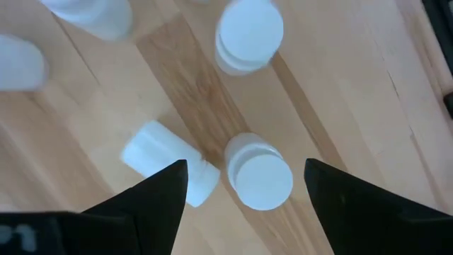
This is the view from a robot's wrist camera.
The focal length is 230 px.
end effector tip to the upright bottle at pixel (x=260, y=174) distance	0.03 m
